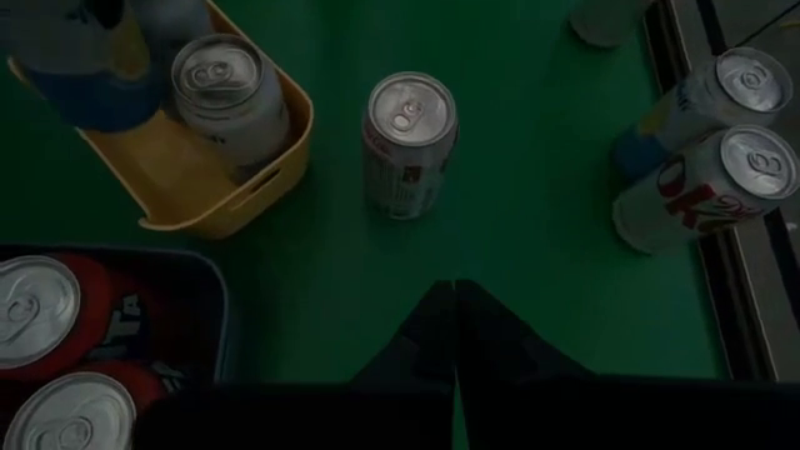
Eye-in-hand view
For the silver can near (229,95) versus the red can near (81,314), the deeper object is the silver can.
From the viewpoint of this photo, the silver-topped soda can near (734,93) is 292 mm away.
Side to side, the width of the silver can near (229,95) is about 65 mm.
